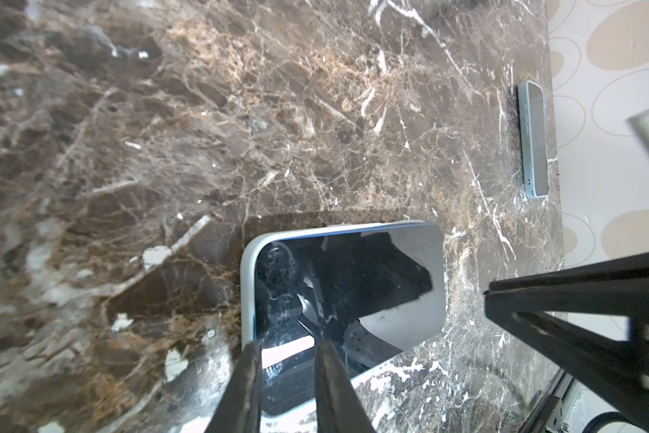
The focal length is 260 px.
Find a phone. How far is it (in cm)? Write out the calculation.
Position in the image: (529, 90)
Opposite edges: (530, 81), (536, 197)
Apparent span = sqrt((536 - 530)**2 + (197 - 81)**2) = 116 px
Actual span ~ 14.7 cm
Distance from the camera = focal length * actual span / apparent span = 260 * 14.7 / 116 = 32.9 cm
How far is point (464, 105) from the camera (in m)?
0.260
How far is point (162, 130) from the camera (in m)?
0.101
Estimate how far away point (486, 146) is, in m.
0.288
